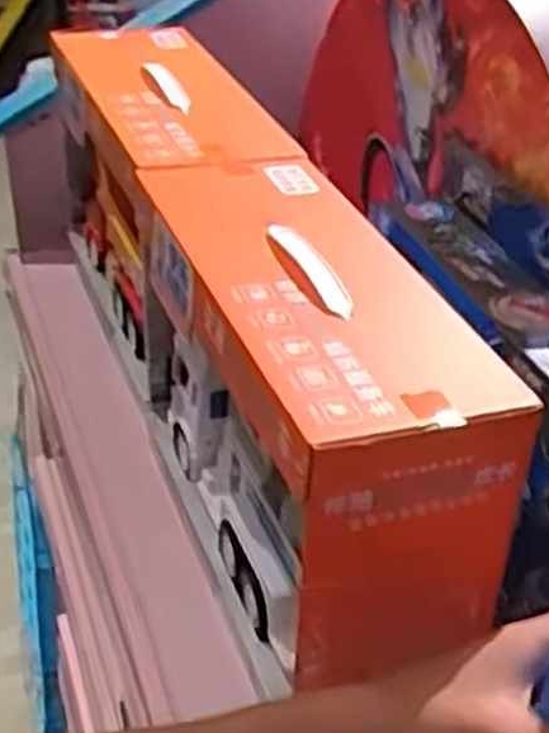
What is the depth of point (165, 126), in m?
0.80
